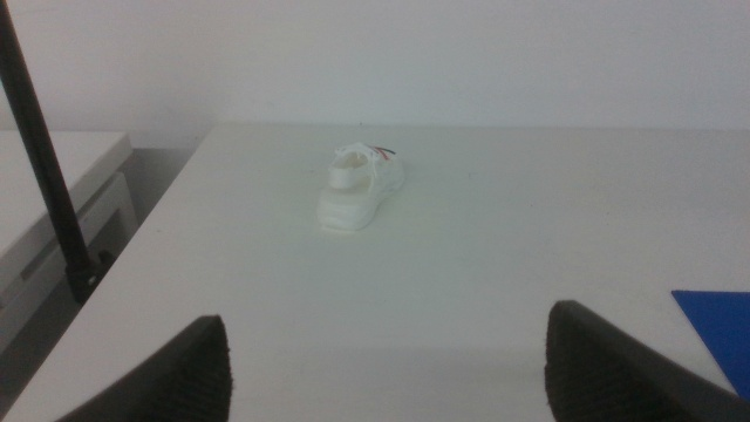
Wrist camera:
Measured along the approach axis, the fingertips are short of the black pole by 31.8 centimetres.
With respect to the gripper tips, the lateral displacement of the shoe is 1.5 centimetres to the left.
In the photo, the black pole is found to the left of the gripper.
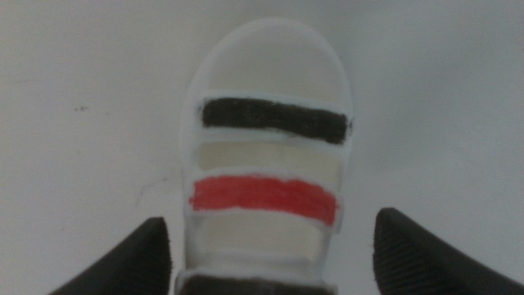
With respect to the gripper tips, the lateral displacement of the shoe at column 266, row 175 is 0.3 centimetres to the left.
